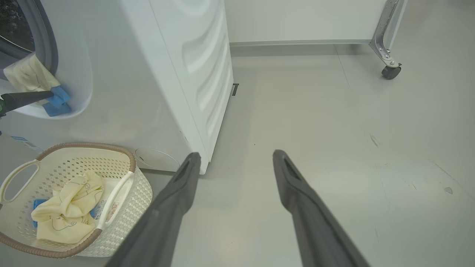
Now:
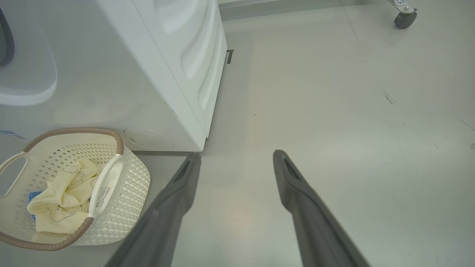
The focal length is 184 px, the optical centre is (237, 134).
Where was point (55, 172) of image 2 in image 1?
[61, 181]
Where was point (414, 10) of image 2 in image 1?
[398, 65]
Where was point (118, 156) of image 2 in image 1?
[130, 174]
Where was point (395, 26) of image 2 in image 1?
[382, 77]
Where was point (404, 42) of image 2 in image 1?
[389, 92]
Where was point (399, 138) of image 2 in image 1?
[381, 178]
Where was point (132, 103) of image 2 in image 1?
[151, 128]
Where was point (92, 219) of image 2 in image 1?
[100, 231]
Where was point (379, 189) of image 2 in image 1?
[362, 224]
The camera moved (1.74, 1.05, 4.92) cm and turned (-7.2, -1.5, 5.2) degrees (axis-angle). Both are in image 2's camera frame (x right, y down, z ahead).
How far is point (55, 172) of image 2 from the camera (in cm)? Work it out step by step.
Match in image 1: (61, 181)
Lens distortion: too large to triangulate
Depth ≈ 45.2 cm
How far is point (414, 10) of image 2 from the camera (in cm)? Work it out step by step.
Match in image 1: (398, 65)
Lens distortion: too large to triangulate
Depth ≈ 55.0 cm
